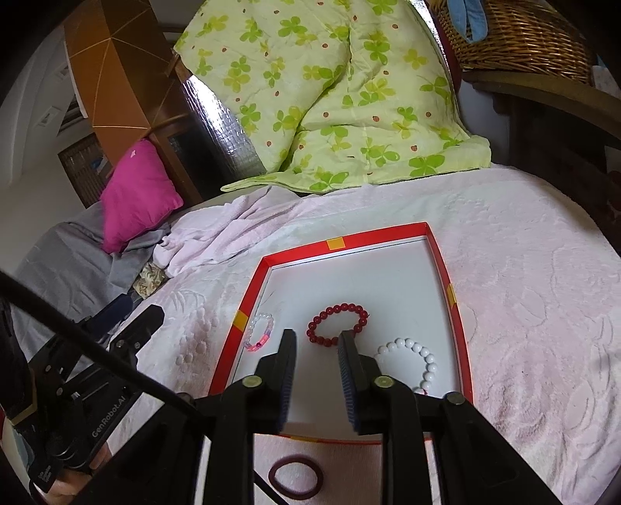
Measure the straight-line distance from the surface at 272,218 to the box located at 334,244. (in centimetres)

24.9cm

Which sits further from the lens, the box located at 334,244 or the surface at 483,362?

Probably the box located at 334,244.

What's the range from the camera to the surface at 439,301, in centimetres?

It's about 24.2cm away.

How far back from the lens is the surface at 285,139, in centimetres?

That's 72.0cm.

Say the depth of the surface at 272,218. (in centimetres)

Estimated at 55.1cm.

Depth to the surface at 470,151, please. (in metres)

Maybe 0.432m.

